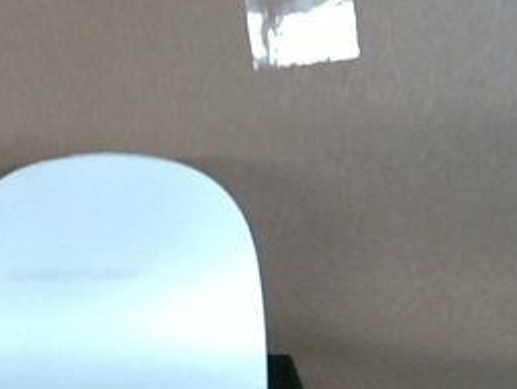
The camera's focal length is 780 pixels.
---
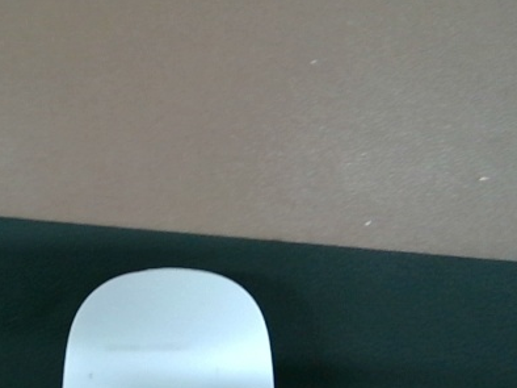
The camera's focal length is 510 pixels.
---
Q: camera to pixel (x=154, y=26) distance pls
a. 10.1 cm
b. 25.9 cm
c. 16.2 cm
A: c.
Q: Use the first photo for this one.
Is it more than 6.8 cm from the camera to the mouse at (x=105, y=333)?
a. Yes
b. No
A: a.
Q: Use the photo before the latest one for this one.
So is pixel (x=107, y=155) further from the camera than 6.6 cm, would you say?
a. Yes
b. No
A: a.
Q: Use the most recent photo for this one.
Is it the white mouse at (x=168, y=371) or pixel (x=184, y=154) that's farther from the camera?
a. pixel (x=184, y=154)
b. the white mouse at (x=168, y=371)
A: a.
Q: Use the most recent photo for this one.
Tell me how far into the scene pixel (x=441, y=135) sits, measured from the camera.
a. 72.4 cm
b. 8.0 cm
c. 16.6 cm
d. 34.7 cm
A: c.
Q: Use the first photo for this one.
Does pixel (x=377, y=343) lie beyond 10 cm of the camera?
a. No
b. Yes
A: b.
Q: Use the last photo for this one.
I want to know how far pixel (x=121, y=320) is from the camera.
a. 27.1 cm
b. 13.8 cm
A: b.
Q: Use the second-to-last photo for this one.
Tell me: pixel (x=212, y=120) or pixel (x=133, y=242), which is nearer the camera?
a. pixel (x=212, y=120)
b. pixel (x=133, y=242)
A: b.
